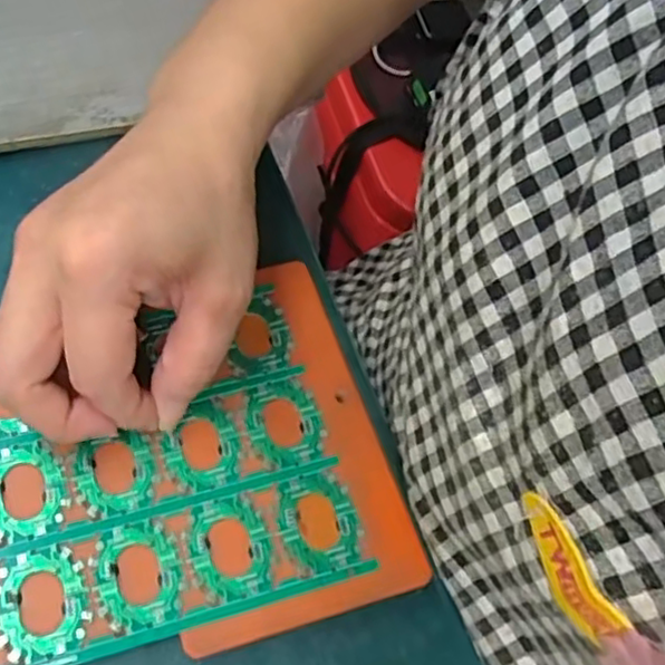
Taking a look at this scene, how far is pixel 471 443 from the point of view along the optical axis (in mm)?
223

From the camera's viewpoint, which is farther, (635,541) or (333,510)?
(333,510)

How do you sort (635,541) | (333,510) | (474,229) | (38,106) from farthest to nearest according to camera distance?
(38,106) > (333,510) > (474,229) > (635,541)

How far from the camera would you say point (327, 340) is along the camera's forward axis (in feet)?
1.034

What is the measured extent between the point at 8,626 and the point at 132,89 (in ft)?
0.833

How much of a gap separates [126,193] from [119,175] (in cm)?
1.0

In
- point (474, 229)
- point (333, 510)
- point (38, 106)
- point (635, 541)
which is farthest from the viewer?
point (38, 106)

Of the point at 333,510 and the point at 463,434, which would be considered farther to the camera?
the point at 333,510

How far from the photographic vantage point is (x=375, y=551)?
0.279 m

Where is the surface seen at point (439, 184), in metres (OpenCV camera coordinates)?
(0.033, -0.048, 0.237)

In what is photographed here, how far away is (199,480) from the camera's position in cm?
27.3

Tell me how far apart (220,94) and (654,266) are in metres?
0.159

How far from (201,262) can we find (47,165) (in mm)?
152

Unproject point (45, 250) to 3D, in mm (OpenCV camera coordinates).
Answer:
(-92, -26, 215)

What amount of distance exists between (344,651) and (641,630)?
13.0cm

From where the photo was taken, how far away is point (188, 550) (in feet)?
0.858

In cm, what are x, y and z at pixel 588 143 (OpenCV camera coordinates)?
(6.3, -4.8, 19.1)

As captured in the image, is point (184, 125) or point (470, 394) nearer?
point (470, 394)

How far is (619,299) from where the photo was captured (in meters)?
0.166

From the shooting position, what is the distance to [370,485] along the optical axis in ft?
0.952

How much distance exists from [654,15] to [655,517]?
0.378 feet

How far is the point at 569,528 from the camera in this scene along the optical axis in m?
0.189

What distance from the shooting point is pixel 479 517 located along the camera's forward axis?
22.6cm
